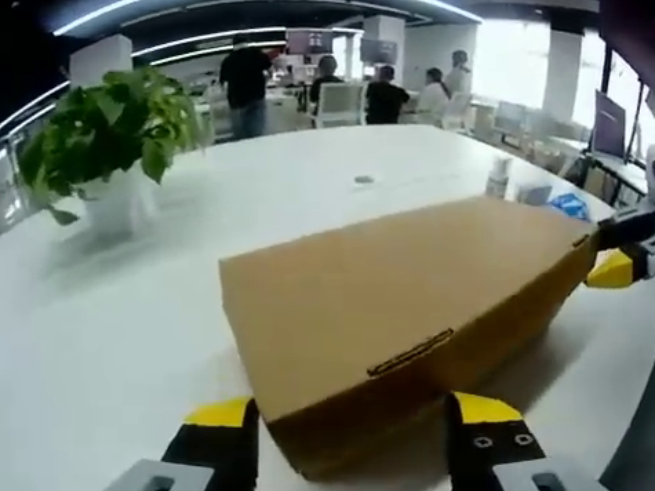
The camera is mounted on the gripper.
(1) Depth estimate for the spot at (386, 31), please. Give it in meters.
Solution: 5.0
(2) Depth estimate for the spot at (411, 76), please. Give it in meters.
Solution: 5.6
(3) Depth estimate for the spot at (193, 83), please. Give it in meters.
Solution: 5.2
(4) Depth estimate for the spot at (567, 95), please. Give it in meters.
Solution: 3.0
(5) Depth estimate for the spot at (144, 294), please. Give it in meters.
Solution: 0.3
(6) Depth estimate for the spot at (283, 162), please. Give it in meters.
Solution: 0.7
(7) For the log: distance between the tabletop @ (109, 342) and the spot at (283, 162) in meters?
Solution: 0.6
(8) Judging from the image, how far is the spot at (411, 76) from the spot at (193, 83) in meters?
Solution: 4.8
